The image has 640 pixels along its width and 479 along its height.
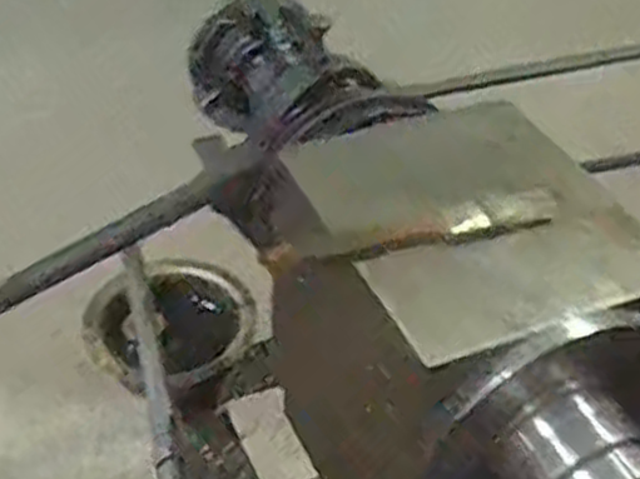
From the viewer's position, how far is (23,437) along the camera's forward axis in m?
1.598

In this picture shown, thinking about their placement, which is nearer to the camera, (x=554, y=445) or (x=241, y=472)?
(x=554, y=445)

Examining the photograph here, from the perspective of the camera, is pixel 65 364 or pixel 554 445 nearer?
pixel 554 445

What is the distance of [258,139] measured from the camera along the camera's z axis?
64.8 cm

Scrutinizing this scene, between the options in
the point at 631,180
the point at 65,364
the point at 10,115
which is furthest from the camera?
the point at 65,364

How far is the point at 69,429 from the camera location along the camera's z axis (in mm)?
1616

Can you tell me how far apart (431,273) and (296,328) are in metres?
0.175

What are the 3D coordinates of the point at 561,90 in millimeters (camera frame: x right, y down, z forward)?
(204, -126, 794)

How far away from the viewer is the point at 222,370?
76.7 centimetres

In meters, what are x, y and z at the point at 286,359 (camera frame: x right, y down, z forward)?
(-0.023, 0.081, 0.638)

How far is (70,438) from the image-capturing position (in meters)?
1.613

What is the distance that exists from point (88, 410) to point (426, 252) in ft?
4.163

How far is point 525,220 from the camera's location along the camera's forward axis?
1.619ft

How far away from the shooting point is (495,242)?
1.595ft

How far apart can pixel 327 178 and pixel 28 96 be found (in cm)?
102.0

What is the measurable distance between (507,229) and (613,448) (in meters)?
0.120

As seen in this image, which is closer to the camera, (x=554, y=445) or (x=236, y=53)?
(x=554, y=445)

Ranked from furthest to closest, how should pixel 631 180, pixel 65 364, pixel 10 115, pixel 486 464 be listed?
1. pixel 65 364
2. pixel 10 115
3. pixel 631 180
4. pixel 486 464

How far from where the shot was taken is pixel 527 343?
17.18 inches

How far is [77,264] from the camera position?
1.921 feet

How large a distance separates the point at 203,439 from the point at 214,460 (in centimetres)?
2.0

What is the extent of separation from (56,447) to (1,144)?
0.539 m

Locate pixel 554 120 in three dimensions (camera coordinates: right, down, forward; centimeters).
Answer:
(19.9, -10.1, 79.9)
